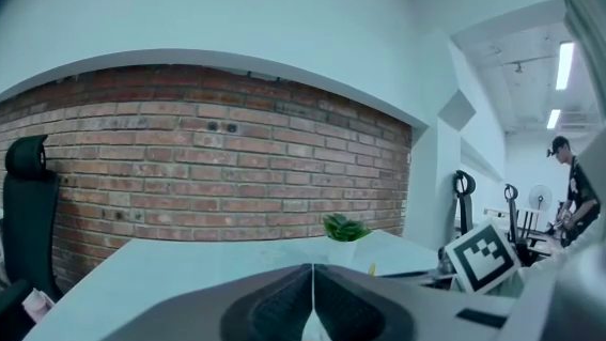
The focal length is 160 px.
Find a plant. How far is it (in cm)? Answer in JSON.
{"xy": [345, 229], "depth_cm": 48.3}
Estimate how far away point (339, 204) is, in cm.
77.5
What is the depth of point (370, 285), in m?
0.069
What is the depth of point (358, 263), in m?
0.507
